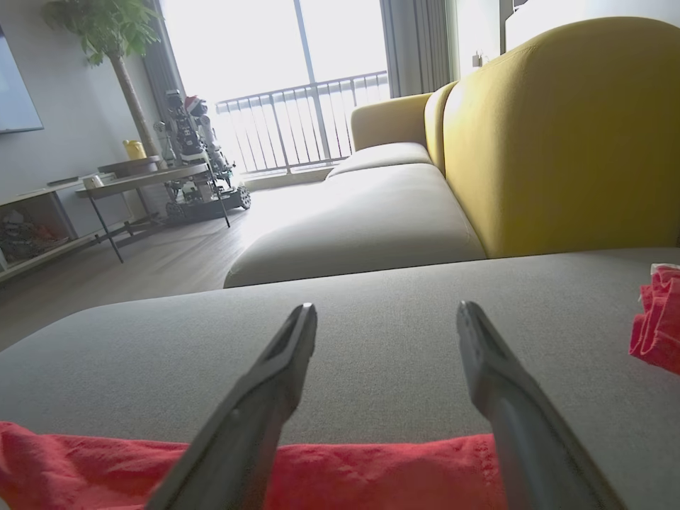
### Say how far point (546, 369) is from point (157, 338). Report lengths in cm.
43.2 cm.

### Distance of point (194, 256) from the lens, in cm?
217.1 cm.

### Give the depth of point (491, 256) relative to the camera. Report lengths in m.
0.684 m.

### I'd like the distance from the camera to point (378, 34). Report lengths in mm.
3644 mm.

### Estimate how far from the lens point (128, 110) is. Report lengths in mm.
3501 mm.

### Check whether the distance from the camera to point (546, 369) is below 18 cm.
No.

